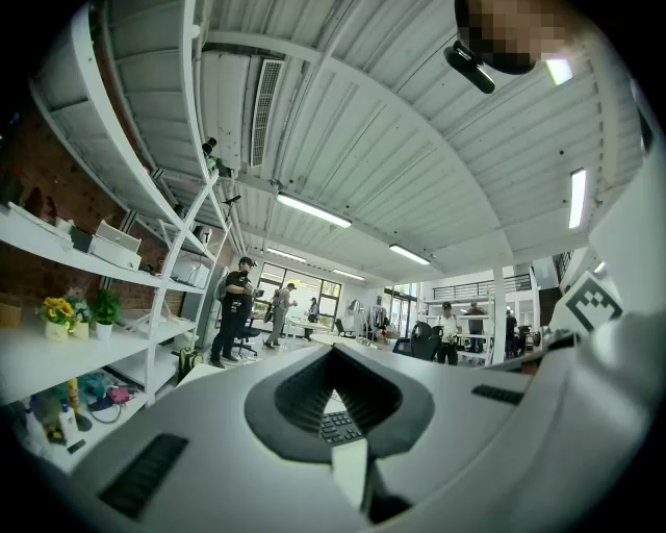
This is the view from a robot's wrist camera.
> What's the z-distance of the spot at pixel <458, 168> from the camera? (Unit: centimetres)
About 125.0 cm
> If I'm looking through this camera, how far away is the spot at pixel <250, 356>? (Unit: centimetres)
About 245.2 cm
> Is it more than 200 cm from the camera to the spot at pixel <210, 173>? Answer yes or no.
No
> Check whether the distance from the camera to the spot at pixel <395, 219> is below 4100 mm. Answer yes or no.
Yes
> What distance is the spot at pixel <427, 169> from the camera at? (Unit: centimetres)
About 160.1 cm
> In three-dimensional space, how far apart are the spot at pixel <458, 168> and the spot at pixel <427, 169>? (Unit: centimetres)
About 42.2 cm
